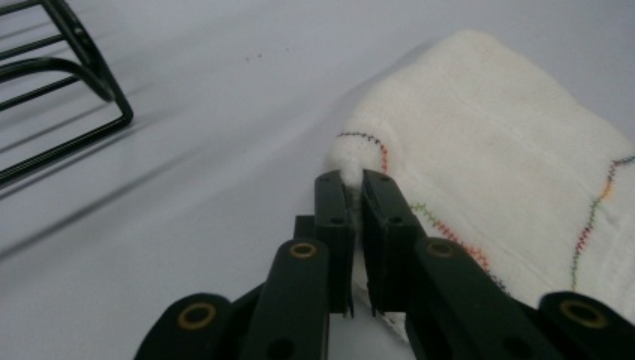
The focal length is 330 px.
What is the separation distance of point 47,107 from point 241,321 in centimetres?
13.1

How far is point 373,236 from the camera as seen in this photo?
8.4cm

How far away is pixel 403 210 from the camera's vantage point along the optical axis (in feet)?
0.27

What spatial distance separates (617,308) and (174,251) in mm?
158

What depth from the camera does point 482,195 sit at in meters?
0.12

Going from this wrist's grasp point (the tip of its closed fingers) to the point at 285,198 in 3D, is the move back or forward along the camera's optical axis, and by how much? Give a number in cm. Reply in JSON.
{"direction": "forward", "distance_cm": 1.8}

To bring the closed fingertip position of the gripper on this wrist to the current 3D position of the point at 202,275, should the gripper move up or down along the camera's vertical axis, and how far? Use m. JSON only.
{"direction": "down", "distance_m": 0.026}

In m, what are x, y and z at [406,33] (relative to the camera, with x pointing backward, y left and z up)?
(-0.182, -0.050, 0.083)

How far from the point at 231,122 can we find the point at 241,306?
96 millimetres

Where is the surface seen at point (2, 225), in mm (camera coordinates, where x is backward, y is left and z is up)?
(-112, 110, -16)

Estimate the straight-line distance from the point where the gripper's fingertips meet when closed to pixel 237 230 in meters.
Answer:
0.04

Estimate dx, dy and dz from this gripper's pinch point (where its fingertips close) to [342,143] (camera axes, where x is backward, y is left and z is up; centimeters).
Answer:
(-0.3, 0.1, 2.1)

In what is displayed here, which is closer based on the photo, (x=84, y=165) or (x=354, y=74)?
(x=84, y=165)

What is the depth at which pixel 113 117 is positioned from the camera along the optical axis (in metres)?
0.13

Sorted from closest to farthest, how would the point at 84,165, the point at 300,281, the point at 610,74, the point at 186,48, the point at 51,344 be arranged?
the point at 300,281, the point at 51,344, the point at 84,165, the point at 186,48, the point at 610,74

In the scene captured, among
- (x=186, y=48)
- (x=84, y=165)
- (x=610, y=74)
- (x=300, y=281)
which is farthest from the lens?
(x=610, y=74)

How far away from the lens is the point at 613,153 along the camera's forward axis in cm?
14.7

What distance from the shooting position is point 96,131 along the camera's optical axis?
0.13 meters

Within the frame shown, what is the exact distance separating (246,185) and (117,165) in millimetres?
50

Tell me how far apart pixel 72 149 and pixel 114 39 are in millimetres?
59

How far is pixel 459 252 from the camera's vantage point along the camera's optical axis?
70mm

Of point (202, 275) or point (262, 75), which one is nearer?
point (202, 275)

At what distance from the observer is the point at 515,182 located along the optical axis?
0.13m

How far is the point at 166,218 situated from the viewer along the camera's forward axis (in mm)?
122

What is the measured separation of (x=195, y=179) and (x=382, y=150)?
0.07 m

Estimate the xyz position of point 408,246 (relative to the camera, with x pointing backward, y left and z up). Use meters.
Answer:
(-0.076, -0.021, -0.015)
